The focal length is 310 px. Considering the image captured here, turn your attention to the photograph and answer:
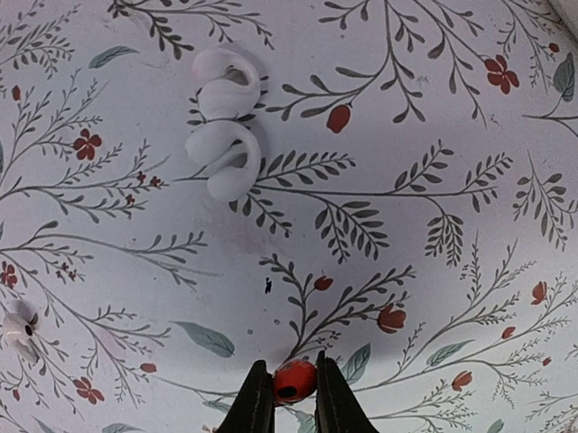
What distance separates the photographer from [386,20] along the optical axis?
0.334 ft

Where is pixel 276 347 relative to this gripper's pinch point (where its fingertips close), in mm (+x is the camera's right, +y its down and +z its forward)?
(-7, 0, 20)

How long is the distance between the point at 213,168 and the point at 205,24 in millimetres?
58

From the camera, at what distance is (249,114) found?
10.5 centimetres

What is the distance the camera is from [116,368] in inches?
4.54

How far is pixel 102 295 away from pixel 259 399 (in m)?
0.09

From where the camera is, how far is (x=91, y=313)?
0.11 m

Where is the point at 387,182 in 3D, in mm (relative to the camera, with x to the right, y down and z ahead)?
(36, -11, 108)

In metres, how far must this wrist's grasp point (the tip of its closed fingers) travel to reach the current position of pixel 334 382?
0.02

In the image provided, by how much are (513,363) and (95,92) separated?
9.20 inches

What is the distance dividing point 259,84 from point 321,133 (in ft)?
0.09

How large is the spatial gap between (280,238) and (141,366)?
87 millimetres

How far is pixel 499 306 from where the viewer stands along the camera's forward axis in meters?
0.11

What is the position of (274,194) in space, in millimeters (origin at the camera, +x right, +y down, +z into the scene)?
(-6, -7, 108)

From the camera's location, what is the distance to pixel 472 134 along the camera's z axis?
10.6 centimetres

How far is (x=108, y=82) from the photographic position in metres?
0.10

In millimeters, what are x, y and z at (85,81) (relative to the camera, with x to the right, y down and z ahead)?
(-88, -57, 104)

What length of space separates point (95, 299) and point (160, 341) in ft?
0.11

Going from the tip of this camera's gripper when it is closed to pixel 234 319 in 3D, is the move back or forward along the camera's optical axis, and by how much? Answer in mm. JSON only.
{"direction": "forward", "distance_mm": 19}

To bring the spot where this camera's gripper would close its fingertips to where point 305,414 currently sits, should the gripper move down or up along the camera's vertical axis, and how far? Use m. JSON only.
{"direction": "down", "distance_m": 0.037}

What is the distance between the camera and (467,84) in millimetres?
104

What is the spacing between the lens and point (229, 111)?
0.309 feet
